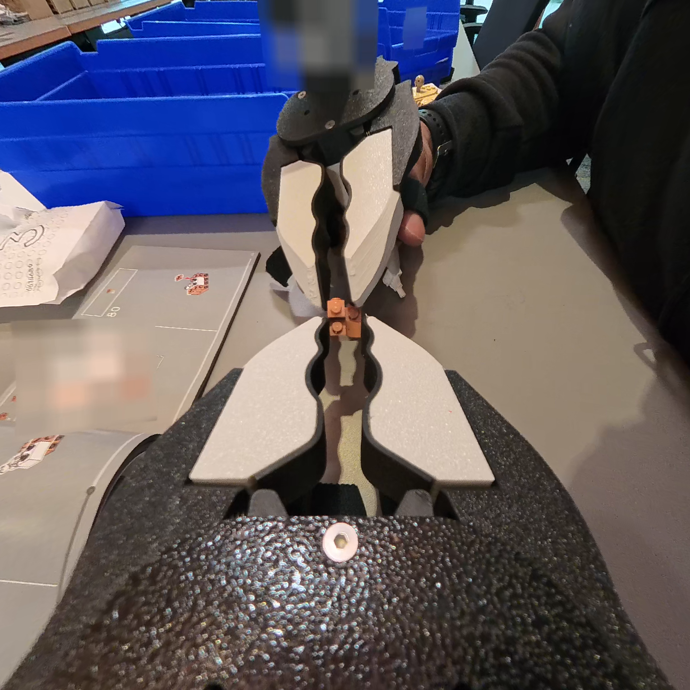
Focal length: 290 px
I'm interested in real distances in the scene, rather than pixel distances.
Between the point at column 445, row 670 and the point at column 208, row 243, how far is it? That's roughly 31.8cm.
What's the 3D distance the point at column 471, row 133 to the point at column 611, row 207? Estimated: 13.6cm.
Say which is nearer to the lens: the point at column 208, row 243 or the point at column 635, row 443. The point at column 635, row 443 sits closer.
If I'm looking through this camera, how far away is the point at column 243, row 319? It's about 22.7cm away.
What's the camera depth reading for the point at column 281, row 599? Depth: 4.3cm.
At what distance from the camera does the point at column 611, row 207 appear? 24.9cm or so.
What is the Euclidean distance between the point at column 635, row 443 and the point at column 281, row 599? approx 21.7cm
